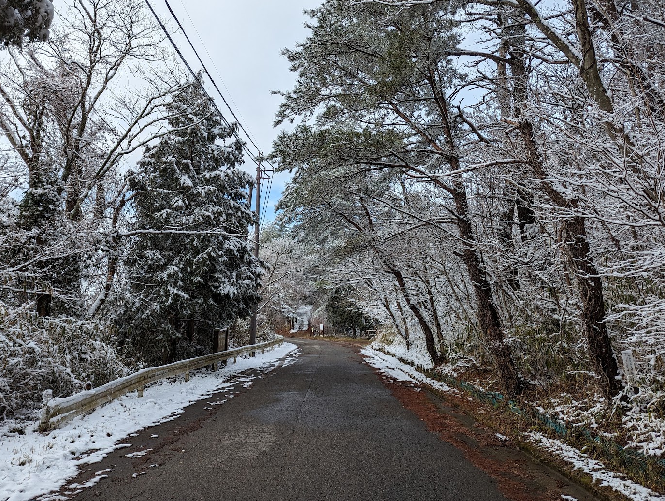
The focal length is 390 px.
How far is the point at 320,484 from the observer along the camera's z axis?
4.12m

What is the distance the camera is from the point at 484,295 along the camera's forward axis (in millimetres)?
8636

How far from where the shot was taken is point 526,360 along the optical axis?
784cm

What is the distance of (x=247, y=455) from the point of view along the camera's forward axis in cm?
501

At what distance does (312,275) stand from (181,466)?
18534mm

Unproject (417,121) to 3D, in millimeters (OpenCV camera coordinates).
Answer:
(2078, -3150, 9453)

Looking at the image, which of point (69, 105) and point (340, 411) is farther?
point (69, 105)

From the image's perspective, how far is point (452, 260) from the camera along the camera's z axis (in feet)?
37.7

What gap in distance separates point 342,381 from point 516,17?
991cm

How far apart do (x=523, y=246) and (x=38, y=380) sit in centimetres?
922

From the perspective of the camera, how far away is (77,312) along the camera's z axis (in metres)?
10.0

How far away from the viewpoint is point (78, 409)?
6137 millimetres

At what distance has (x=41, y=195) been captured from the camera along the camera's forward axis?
9.01 m

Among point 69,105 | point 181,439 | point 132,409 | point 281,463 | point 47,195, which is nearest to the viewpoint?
point 281,463

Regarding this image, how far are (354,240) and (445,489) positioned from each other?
8.45m

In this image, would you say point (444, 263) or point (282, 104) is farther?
point (444, 263)

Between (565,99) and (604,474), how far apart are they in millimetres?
4805

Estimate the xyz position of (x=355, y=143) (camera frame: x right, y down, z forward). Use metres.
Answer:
(0.50, -2.29, 8.36)

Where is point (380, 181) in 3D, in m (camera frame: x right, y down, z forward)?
(1.57, -2.27, 12.81)

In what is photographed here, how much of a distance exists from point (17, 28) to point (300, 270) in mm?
33752

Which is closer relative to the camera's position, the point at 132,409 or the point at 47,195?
the point at 132,409

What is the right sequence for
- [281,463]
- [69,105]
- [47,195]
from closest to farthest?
[281,463] < [47,195] < [69,105]

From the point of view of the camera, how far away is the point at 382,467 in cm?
463
